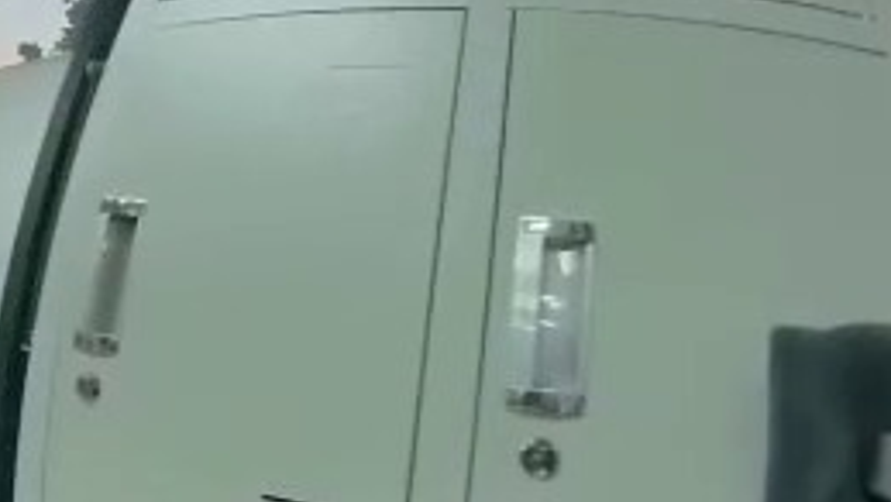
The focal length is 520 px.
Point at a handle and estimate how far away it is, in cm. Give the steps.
Location: (555, 252)
Opposite edges: (542, 413), (556, 221)
Apparent size = √((556 − 542)² + (413 − 221)²) = 193 px
Real size ≈ 10.5 cm
Distance = focal length × real size / apparent size = 520 × 10.5 / 193 = 28.3 cm
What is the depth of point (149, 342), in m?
0.300
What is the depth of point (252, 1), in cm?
34.6
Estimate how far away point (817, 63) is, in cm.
28.5
